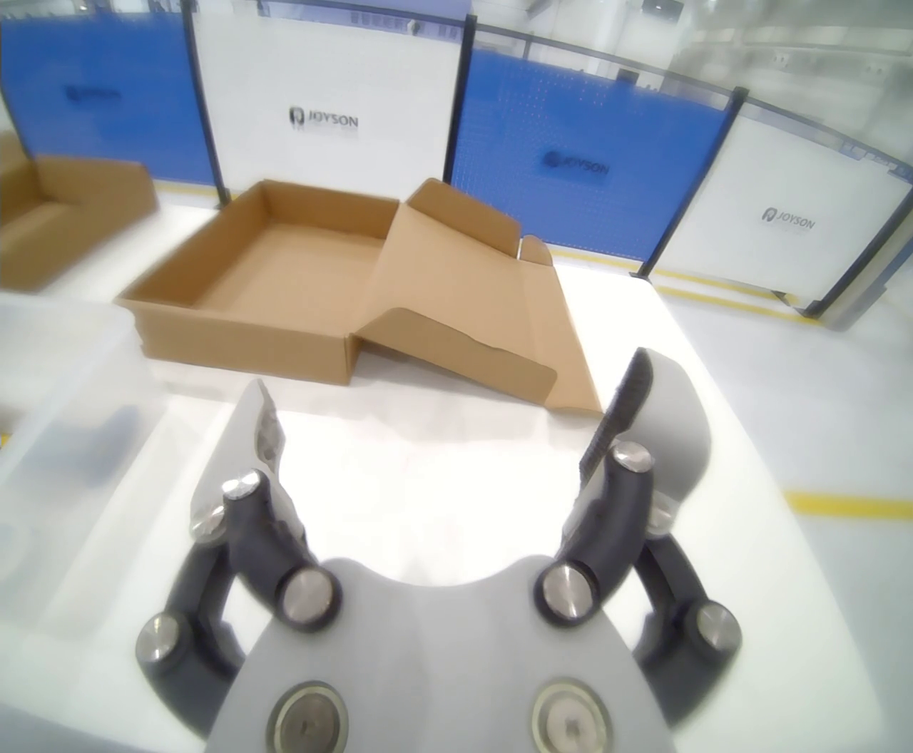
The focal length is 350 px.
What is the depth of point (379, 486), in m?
0.278
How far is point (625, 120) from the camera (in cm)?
185.6
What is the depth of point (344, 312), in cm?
41.9
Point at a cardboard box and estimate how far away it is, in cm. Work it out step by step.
Location: (293, 275)
Edge pixels: (170, 257), (564, 302)
Span in the image = √((564 − 170)² + (302 − 257)²) = 397 px
Physical span ≈ 49.0 cm
Distance from the camera = focal length × physical span ÷ span in the image = 350 × 49.0 ÷ 397 = 43.2 cm
